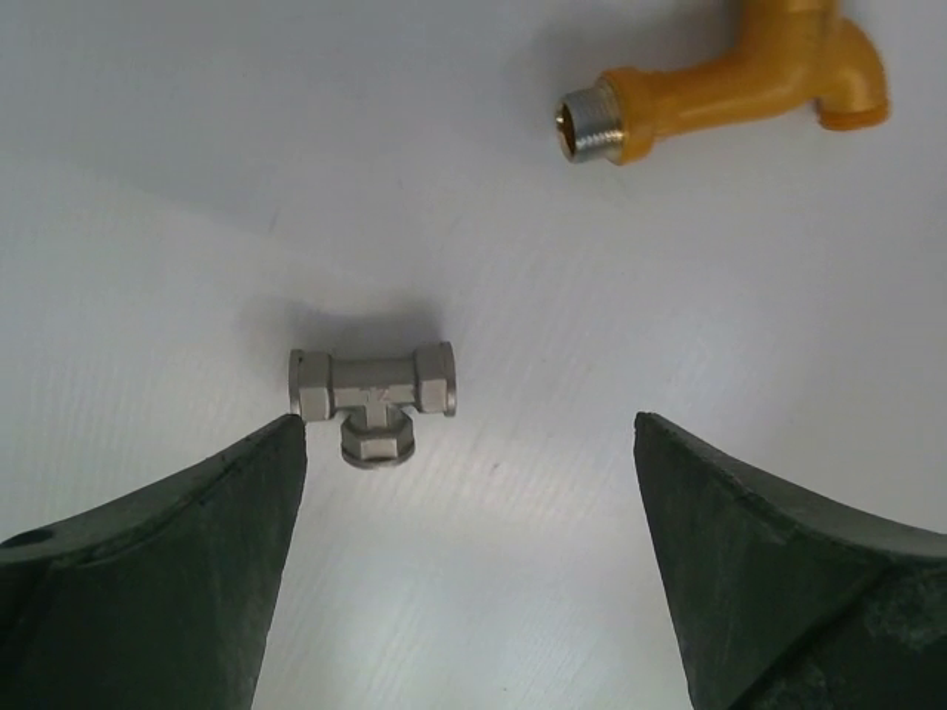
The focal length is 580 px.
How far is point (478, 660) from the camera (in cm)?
28.0
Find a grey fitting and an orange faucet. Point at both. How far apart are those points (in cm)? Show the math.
Grey fitting: at (373, 391), depth ≈ 18.9 cm
Orange faucet: at (796, 55), depth ≈ 16.6 cm
Difference across the image ≈ 16.1 cm
Depth difference = 18.9 − 16.6 = 2.3 cm
Distance = √(difference across the image² + depth difference²) = √(16.1² + 2.3²) = 16.3 cm
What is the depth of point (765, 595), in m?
0.082
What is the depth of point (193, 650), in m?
0.088
